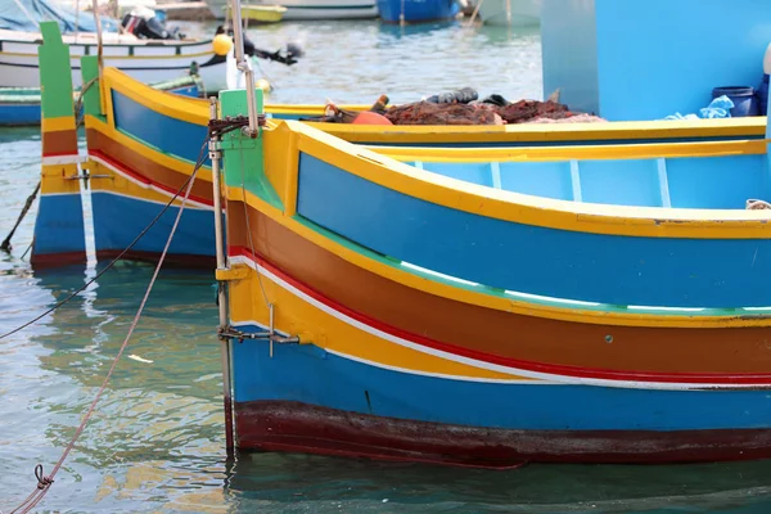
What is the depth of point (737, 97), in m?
15.422
